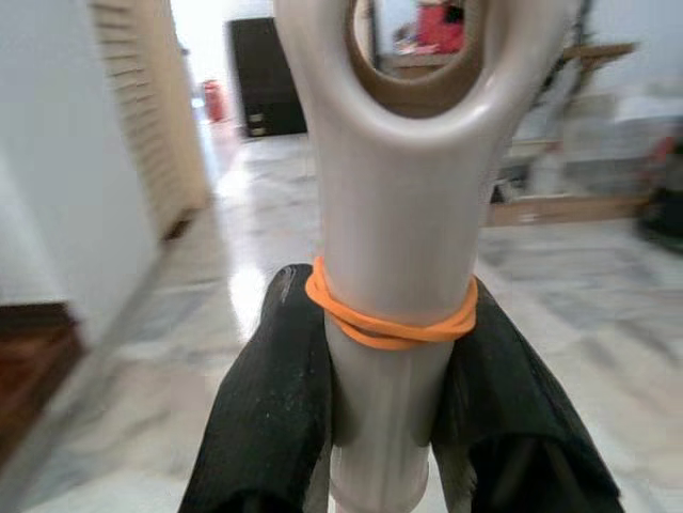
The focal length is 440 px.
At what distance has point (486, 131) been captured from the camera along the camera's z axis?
79 mm

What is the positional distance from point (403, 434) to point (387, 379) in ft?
0.053

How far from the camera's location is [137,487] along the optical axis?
0.917 m

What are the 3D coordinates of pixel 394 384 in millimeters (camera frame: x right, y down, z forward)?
(7, 19, 65)

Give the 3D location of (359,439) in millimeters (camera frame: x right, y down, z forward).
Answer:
(3, 31, 74)

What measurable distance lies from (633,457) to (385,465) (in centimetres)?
111.9

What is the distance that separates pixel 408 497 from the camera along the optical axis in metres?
0.093

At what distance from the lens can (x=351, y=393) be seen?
2.64 inches

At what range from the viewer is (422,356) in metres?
0.062

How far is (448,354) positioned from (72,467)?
1.182 meters

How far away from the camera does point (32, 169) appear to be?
102.5 centimetres

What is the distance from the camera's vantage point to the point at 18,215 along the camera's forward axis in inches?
39.44

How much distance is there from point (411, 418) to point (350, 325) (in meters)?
0.023

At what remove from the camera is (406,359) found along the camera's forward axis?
0.061m

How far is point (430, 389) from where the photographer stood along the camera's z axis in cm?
6.8

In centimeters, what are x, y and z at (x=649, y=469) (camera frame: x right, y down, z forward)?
(63.8, 44.8, 91.2)
